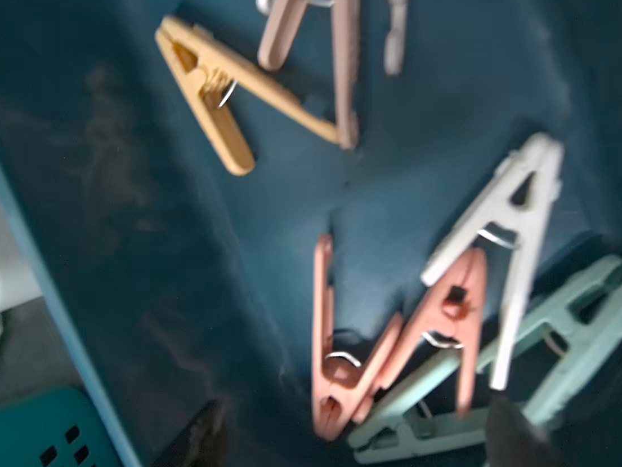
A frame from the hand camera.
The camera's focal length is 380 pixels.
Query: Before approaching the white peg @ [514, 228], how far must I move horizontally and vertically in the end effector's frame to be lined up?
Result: Right 50 mm, then up 30 mm
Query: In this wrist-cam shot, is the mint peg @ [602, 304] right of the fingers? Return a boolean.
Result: True
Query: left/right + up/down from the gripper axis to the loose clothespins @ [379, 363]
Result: Right 11 mm, then down 24 mm
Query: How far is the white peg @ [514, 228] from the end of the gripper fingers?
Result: 71 mm
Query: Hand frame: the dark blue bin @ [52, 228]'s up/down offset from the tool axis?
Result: Up 35 mm
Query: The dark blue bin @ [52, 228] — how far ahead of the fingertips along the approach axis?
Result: 30 mm
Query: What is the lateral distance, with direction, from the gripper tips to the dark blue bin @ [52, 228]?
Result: Left 84 mm
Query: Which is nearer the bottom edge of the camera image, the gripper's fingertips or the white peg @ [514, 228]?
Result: The gripper's fingertips
